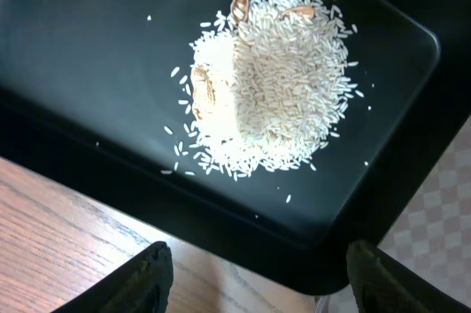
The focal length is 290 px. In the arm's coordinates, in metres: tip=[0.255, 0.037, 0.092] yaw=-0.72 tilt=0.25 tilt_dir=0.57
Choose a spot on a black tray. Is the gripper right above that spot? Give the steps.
Black tray: pixel (61, 66)
Where the gripper would land: (246, 172)
Gap right in the picture: about -0.112 m
Gap up in the picture: about 0.068 m
Picture right, in the arm's axes = (cos(yaw), sin(yaw)) = (cos(-0.72), sin(-0.72)) = (0.752, -0.659)
Picture up, in the arm's axes = (-sin(yaw), cos(yaw)) = (0.659, 0.752)
Move = gap right * picture right + gap up * picture up = -0.112 * (0.752, -0.659) + 0.068 * (0.659, 0.752) = (-0.039, 0.125) m
New position = tip + move = (0.255, 0.037) + (-0.039, 0.125) = (0.216, 0.162) m
Length of the move = sqrt((-0.039)^2 + 0.125^2) = 0.131 m
Lined up (within 0.02 m)? 0.131 >= 0.02, so no
